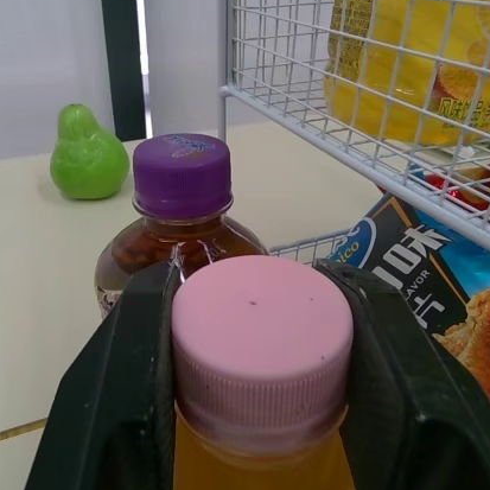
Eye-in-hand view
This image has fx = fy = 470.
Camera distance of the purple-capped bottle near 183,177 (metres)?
0.130
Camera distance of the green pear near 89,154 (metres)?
0.423
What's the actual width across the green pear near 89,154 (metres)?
0.066
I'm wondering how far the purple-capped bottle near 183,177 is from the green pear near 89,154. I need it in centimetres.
31.4
